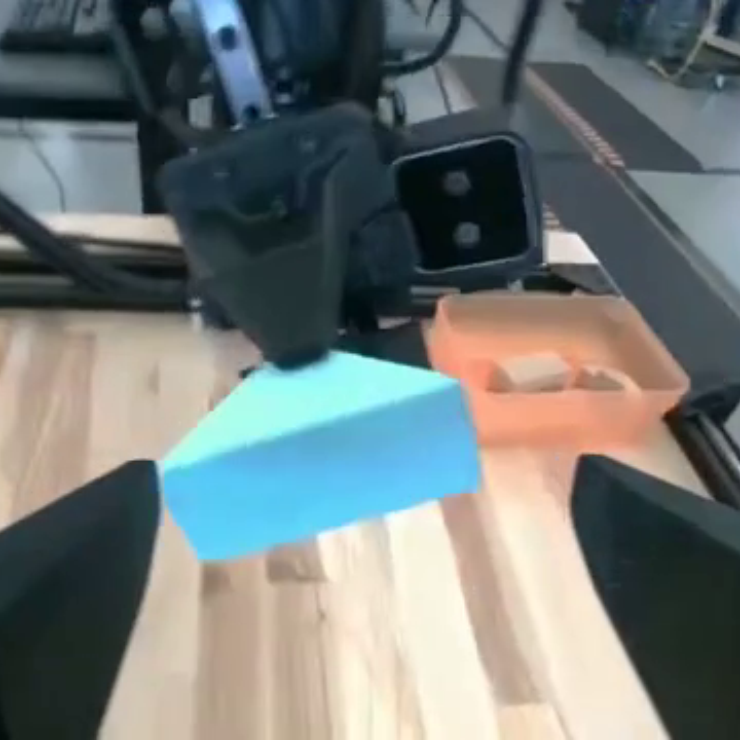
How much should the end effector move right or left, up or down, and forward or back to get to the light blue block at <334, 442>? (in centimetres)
In the tool frame, the light blue block at <334, 442> is offset from the fingertips by 0.5 cm to the left, 0.3 cm up and 1.0 cm forward.
